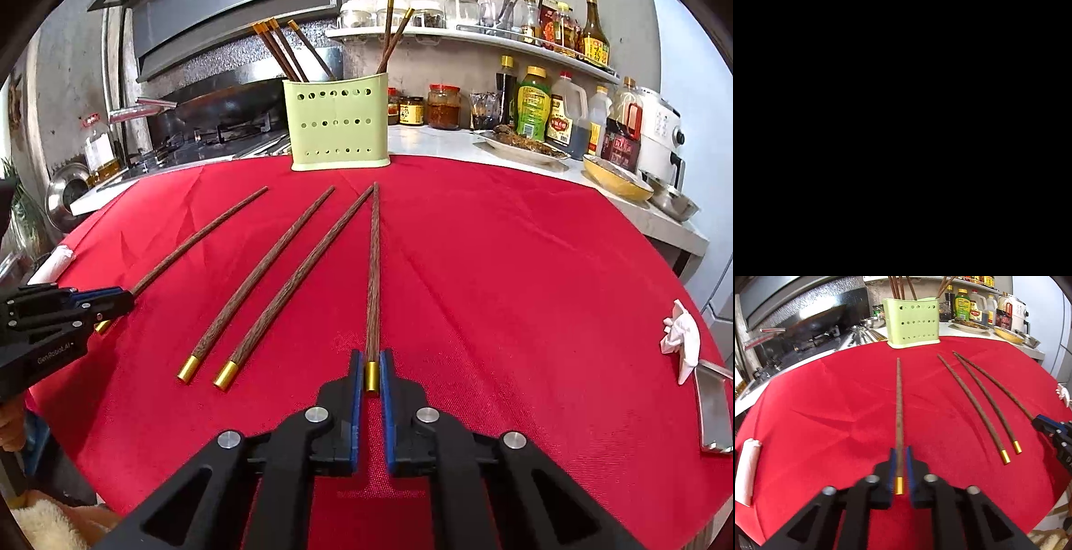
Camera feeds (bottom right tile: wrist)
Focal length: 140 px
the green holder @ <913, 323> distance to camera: 296 millimetres
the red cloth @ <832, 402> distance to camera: 199 millimetres
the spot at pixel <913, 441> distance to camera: 143 millimetres
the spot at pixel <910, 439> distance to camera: 145 millimetres
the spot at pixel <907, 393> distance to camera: 199 millimetres
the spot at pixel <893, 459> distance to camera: 103 millimetres
